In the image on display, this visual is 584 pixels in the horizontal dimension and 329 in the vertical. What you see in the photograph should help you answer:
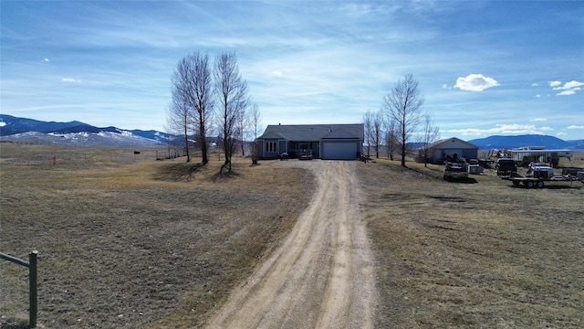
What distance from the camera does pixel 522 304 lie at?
24.0 ft

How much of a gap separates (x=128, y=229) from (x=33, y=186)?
11.6m

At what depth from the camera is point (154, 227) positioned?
13023mm

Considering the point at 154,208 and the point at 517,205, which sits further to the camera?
the point at 517,205

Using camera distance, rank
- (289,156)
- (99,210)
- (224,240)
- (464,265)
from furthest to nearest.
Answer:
(289,156), (99,210), (224,240), (464,265)

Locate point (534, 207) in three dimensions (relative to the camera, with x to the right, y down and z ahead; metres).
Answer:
(13.54, 2.42, 19.20)

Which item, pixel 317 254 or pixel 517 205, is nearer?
pixel 317 254

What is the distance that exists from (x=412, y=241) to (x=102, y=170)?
31579 millimetres

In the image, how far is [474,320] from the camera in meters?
6.61

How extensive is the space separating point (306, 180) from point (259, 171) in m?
7.85

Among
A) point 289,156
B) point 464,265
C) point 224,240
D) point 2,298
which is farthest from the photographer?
point 289,156

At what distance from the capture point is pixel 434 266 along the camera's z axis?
9.75m

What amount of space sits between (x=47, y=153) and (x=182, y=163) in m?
20.8

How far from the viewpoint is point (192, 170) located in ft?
122

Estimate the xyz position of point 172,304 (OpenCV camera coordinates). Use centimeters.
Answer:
(-253, 295, 723)

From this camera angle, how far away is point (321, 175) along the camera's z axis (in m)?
31.4

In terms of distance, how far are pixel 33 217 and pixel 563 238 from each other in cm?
1972

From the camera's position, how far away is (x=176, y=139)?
5575 cm

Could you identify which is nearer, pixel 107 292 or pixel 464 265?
pixel 107 292

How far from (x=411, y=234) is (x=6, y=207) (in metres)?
16.0

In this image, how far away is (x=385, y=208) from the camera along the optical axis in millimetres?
19078

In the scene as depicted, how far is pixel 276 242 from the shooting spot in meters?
12.1

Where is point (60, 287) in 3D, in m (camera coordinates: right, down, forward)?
(-5.14, 2.73, 7.63)
